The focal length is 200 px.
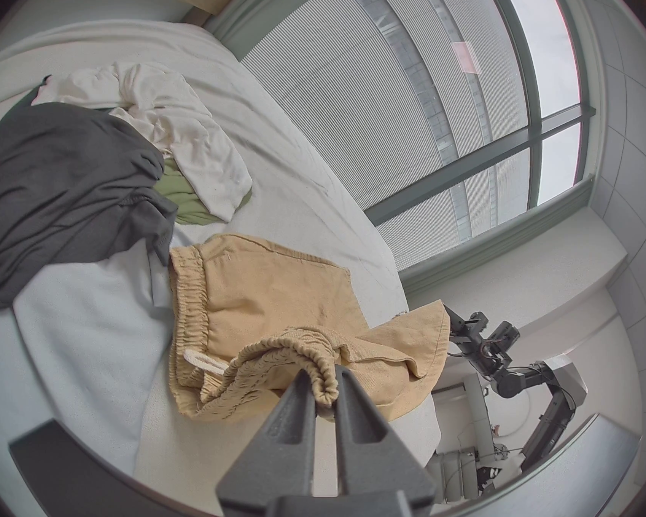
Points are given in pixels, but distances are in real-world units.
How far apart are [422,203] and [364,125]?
2.341 ft

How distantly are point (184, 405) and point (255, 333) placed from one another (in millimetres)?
99

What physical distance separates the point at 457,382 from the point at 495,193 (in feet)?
6.668

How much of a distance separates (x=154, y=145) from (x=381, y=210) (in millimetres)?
1471

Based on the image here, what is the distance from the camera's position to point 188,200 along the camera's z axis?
0.215 meters

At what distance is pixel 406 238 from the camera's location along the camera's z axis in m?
1.666

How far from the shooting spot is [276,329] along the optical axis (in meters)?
0.222

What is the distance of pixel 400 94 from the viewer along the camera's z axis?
0.905m

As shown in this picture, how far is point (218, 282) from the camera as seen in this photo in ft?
0.583

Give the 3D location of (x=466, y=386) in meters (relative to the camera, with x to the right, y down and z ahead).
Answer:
(1.556, 1.366, 1.591)

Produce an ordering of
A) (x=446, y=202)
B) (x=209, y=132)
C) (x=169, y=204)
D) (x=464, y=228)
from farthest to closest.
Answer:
(x=464, y=228) > (x=446, y=202) > (x=209, y=132) > (x=169, y=204)

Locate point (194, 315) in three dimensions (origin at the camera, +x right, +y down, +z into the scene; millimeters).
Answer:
(-113, 49, 149)

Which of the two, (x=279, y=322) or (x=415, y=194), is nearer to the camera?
(x=279, y=322)

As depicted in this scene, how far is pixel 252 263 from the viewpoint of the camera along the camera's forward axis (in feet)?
0.749

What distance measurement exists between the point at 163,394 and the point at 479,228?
226.7 centimetres

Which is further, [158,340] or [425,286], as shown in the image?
[425,286]

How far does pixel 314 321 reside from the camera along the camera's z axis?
31.9cm

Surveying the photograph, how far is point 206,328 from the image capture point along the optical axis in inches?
6.19

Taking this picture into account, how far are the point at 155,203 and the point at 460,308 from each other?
228.4 centimetres

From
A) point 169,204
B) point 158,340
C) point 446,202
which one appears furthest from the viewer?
point 446,202

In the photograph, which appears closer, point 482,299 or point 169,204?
point 169,204

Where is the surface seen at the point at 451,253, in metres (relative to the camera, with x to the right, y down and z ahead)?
(1.191, -0.054, 1.646)

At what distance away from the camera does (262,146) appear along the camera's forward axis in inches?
18.08
